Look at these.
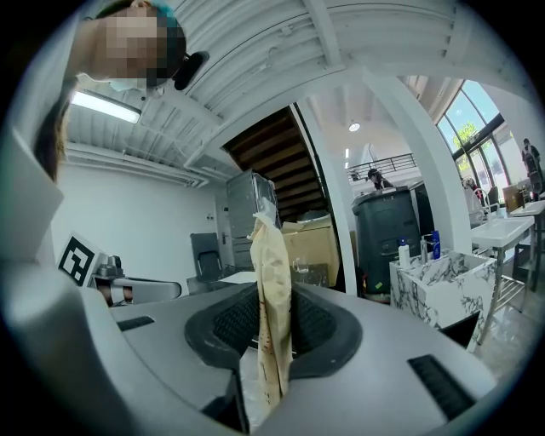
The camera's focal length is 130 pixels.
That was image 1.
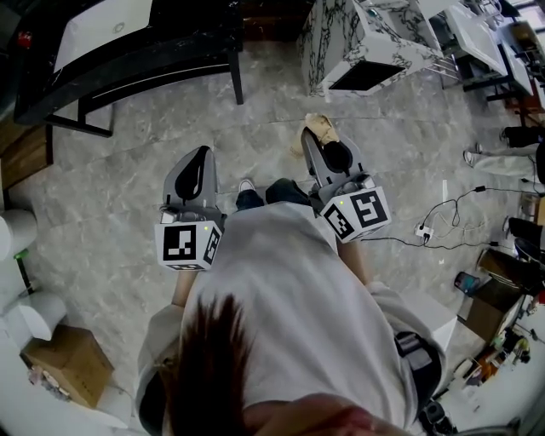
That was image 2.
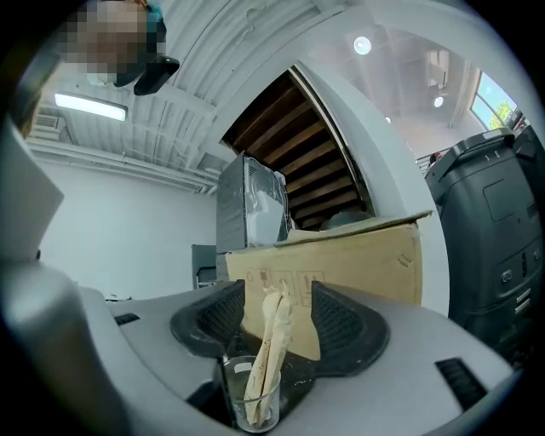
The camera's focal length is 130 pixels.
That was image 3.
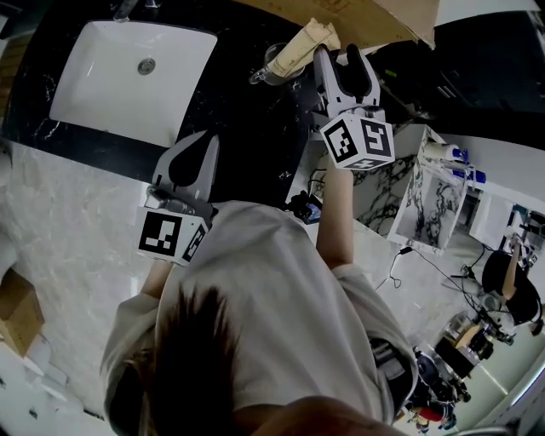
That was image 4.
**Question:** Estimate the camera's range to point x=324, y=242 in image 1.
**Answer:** approximately 87 centimetres

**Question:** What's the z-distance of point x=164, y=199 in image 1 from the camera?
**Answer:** approximately 216 centimetres

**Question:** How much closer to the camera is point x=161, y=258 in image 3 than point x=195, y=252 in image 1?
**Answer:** 59 centimetres

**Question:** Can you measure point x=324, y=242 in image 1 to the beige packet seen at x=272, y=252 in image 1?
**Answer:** approximately 87 centimetres

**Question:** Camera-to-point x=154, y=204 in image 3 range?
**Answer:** approximately 188 centimetres

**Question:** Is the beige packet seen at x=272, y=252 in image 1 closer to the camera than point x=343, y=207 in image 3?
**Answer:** yes

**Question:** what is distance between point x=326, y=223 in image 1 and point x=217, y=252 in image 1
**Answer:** approximately 259 centimetres

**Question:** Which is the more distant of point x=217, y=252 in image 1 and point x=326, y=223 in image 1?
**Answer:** point x=217, y=252 in image 1

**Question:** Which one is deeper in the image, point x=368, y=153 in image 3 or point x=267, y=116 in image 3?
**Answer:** point x=267, y=116 in image 3

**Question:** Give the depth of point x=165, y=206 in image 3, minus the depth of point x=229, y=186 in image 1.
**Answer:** 28 centimetres

